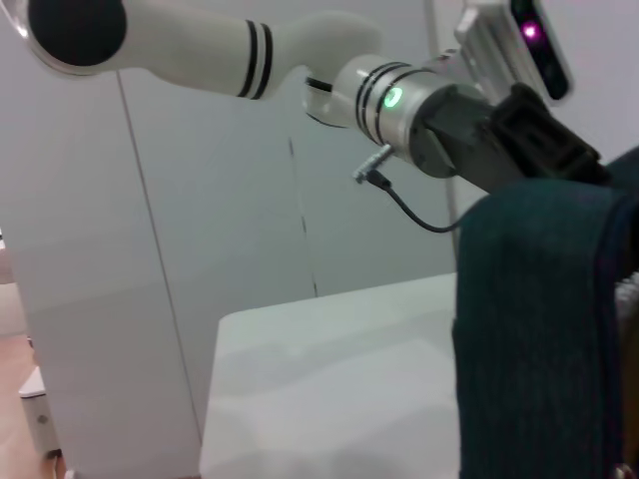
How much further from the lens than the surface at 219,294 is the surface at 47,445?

0.32 metres

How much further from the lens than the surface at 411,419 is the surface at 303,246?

1.05 metres

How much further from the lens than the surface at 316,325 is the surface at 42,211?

0.78 metres

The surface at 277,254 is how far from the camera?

1.54 metres

